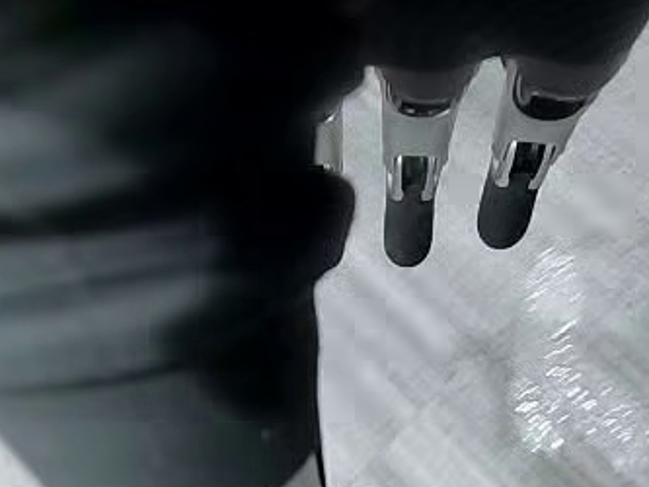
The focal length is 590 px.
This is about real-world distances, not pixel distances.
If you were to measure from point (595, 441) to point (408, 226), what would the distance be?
1.567 ft

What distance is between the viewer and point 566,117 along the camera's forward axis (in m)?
0.12

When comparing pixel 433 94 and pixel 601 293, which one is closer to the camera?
pixel 433 94

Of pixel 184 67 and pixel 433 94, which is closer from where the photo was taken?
pixel 184 67

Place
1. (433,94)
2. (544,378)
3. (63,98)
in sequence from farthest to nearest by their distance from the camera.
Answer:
(544,378), (433,94), (63,98)

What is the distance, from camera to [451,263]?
0.65 m

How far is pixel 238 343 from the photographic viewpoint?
6.4cm

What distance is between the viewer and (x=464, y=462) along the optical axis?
23.22 inches

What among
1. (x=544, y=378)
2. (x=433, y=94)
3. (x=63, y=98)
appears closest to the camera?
(x=63, y=98)

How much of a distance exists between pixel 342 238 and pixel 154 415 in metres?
0.03

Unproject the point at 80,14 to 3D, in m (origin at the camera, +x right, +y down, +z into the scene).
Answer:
(-0.020, -0.018, 0.055)

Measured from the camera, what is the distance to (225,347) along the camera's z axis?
2.50 inches

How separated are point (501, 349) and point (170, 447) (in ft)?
1.87

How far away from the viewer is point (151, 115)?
5.6 centimetres

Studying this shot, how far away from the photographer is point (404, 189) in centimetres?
15.4

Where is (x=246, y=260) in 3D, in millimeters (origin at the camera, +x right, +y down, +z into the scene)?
(-8, 2, 61)

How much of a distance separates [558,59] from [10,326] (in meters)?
0.08

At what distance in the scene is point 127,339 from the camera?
6.2 centimetres

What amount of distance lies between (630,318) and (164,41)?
1.944 ft

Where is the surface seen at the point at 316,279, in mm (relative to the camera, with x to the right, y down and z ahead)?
(-1, 4, 68)

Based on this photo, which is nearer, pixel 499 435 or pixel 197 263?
pixel 197 263

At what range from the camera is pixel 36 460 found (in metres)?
0.07

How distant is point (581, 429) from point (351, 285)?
30.6 cm
